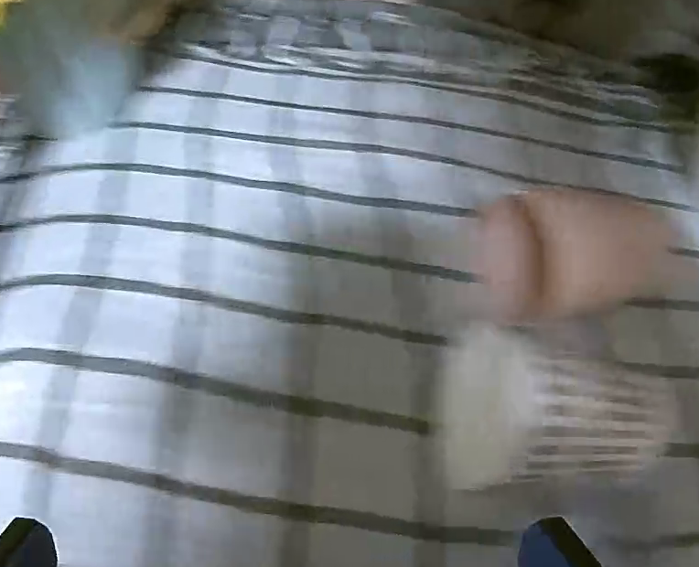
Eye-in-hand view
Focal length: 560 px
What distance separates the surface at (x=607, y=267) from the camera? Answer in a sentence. Its depth is about 11.2 in.
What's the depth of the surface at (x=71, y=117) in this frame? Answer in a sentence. The camera is 14.8 in from the surface at (x=71, y=117).
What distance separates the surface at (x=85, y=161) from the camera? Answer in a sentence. The surface at (x=85, y=161) sits about 14.6 in away.
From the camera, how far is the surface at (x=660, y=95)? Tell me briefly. Somewhere near 19.3 in.
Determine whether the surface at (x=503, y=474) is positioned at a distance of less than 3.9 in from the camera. No.
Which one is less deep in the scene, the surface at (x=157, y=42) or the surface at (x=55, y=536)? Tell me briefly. The surface at (x=55, y=536), by the look of it.
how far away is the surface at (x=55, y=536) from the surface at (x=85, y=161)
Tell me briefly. Straight line: 10.6 in.
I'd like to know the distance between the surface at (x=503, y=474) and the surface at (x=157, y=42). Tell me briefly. Roughly 17.7 in.
